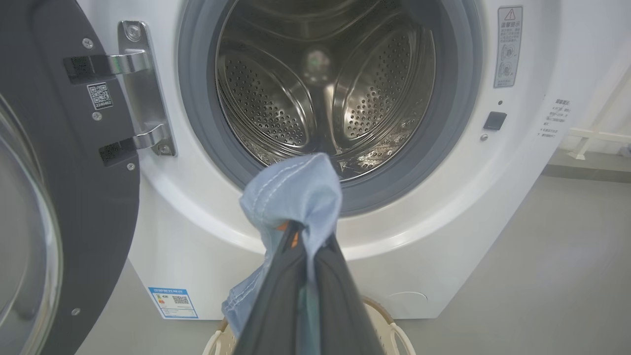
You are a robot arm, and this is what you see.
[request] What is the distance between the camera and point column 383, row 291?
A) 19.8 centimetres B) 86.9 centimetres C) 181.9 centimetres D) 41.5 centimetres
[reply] D
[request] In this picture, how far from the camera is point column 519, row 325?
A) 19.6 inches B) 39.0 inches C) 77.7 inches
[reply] A
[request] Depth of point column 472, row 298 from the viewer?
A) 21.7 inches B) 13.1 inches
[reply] A
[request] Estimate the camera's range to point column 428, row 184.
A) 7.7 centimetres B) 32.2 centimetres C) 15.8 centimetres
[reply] B
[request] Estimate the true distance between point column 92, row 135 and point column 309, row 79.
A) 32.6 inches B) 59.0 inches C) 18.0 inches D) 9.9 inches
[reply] C
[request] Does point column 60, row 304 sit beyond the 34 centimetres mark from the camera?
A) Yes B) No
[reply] B
